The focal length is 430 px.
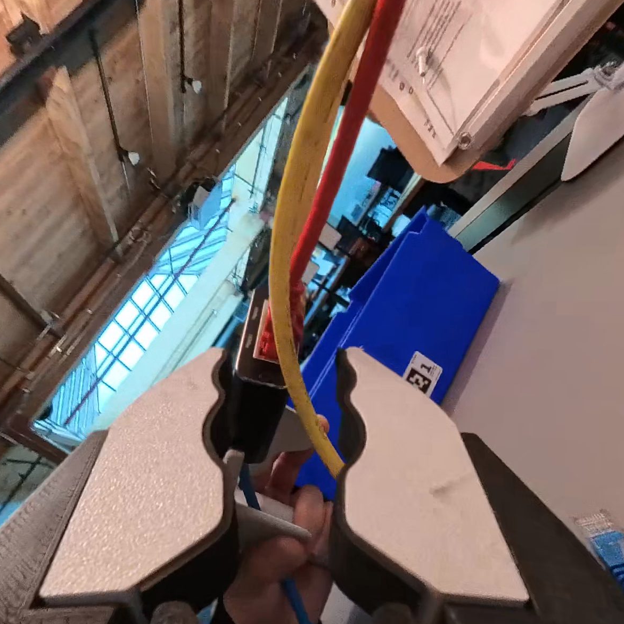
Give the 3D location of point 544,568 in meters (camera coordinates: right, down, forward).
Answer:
(0.036, 0.040, 0.063)

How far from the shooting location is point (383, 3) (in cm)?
8.8

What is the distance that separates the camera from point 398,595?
6.1 cm

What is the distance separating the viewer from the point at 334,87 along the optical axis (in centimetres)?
10.0

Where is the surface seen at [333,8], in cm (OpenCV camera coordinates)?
(1.7, -30.0, 50.4)

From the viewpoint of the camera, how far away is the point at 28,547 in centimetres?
6.0

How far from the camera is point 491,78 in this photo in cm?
38.4

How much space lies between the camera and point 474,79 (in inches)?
15.66

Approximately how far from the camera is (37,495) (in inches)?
2.73

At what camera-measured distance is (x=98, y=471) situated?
0.076 metres

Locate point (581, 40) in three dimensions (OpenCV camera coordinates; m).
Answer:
(0.182, -0.178, 0.347)

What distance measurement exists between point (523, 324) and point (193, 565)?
1.080 feet

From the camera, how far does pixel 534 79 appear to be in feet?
1.201
